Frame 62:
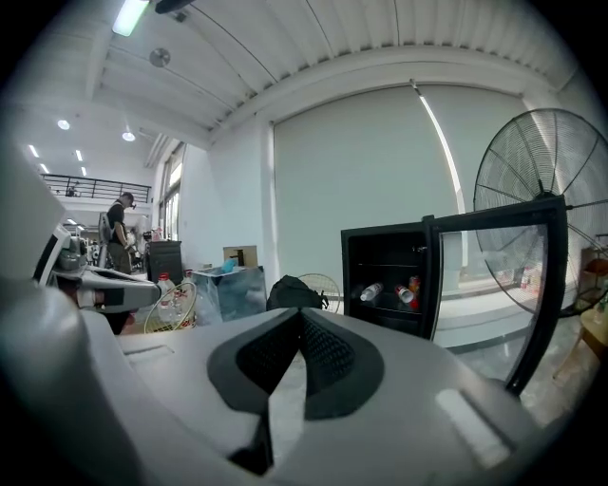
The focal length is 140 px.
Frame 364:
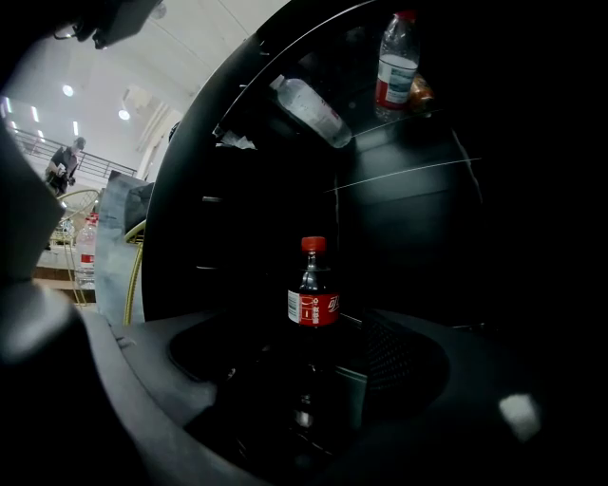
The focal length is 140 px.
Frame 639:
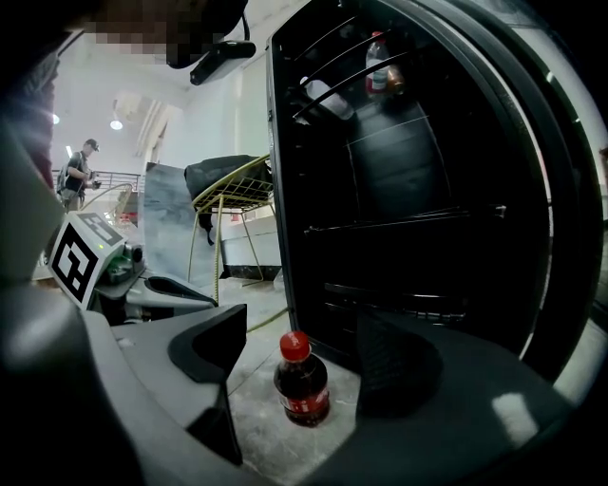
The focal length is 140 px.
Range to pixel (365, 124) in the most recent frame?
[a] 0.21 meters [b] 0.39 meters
[b] 0.39 meters
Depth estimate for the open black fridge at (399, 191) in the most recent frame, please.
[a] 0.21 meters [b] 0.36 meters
[b] 0.36 meters
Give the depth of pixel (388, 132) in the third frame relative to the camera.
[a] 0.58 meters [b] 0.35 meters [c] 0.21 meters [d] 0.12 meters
[b] 0.35 meters
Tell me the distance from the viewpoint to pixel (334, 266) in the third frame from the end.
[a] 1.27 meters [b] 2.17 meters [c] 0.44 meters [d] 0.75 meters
[a] 1.27 meters
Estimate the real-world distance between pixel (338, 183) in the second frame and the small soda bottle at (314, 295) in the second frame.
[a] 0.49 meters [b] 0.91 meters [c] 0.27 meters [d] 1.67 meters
[c] 0.27 meters
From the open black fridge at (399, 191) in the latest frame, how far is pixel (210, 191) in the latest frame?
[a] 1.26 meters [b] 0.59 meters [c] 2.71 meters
[b] 0.59 meters
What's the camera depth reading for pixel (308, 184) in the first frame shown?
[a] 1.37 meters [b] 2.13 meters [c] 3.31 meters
[a] 1.37 meters
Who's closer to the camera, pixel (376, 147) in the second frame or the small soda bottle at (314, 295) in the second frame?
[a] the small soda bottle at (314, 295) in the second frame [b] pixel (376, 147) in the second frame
[a] the small soda bottle at (314, 295) in the second frame
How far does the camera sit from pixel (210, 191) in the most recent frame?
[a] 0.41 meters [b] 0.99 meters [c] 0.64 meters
[a] 0.41 meters
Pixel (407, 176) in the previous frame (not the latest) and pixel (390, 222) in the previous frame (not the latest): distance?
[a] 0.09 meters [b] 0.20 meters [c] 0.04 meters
[a] 0.09 meters
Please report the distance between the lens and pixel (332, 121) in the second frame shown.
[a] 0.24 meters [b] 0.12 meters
[a] 0.24 meters
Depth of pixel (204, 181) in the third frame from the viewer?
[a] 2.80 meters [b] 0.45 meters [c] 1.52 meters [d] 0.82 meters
[b] 0.45 meters
